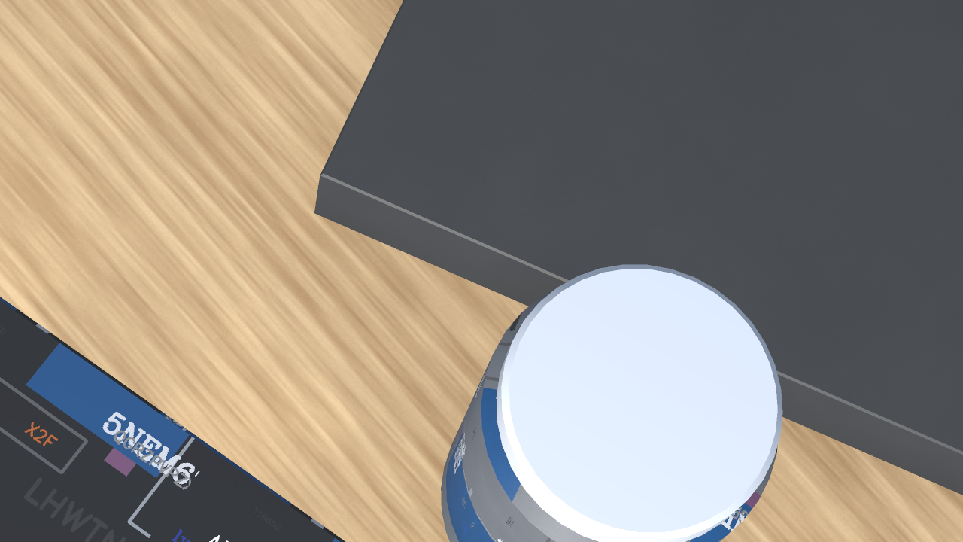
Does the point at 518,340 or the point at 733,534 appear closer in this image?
the point at 518,340

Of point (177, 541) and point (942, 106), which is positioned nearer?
point (177, 541)

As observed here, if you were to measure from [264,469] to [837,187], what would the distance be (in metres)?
0.222

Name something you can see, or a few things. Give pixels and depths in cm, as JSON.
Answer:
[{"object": "jar", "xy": [617, 418], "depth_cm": 63.2}]

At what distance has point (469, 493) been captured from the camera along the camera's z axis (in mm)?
690

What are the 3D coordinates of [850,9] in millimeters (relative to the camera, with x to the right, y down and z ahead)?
(133, -94, 795)

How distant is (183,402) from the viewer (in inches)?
29.94

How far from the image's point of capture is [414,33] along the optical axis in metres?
0.771

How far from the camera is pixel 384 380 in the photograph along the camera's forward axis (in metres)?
0.772

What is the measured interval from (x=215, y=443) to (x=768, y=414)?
0.212 meters

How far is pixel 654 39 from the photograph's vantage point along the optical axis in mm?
782

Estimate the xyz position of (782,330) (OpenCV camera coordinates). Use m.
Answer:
(0.102, 0.020, 0.753)

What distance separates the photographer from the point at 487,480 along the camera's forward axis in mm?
658

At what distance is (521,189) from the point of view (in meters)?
0.758

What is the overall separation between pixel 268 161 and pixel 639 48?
0.452 ft

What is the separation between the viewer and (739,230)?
2.502ft

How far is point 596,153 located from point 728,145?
0.047 meters

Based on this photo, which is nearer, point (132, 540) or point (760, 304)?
point (132, 540)
